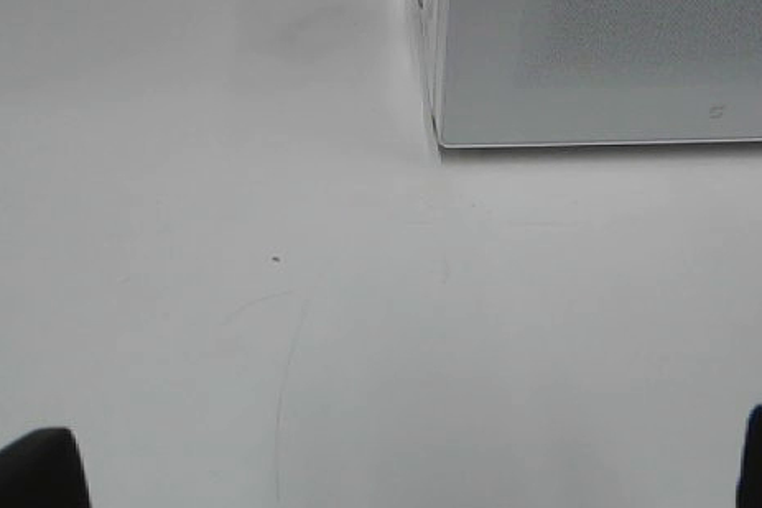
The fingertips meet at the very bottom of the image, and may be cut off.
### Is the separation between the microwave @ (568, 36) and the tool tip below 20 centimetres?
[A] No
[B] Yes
A

